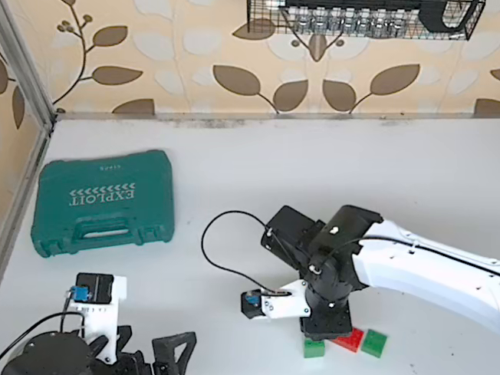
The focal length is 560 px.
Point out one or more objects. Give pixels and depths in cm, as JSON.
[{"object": "green plastic tool case", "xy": [128, 199], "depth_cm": 103.4}]
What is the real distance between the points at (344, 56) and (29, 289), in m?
0.733
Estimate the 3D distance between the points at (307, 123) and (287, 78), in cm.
10.8
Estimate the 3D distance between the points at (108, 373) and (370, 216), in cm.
32.3
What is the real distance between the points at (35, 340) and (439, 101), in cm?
98.5
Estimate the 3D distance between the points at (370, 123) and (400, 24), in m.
0.354
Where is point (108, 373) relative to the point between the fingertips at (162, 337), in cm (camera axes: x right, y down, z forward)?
-3.1, 0.5, -11.0
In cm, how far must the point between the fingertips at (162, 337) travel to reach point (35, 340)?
21.4
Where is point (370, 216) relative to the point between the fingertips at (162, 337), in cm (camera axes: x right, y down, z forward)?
24.5, -15.0, -4.8
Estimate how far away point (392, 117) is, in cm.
123.2
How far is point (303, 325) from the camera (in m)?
0.772
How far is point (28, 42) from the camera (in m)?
1.123
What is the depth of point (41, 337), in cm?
49.2
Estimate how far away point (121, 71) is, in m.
1.167
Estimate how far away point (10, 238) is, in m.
1.095
